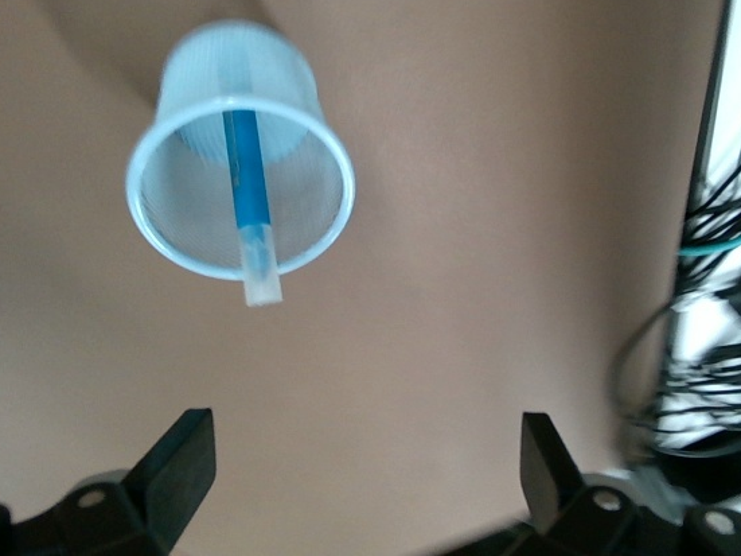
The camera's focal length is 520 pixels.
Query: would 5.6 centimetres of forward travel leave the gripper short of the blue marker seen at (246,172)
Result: yes
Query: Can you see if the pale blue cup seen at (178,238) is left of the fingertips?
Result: yes
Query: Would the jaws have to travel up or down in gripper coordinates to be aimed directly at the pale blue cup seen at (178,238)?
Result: up
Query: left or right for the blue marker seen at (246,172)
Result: left
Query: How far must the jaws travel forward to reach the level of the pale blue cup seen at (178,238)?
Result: 7.7 centimetres
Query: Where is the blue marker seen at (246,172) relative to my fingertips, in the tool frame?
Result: left: 6.2 centimetres, up: 7.9 centimetres, forward: 8.4 centimetres
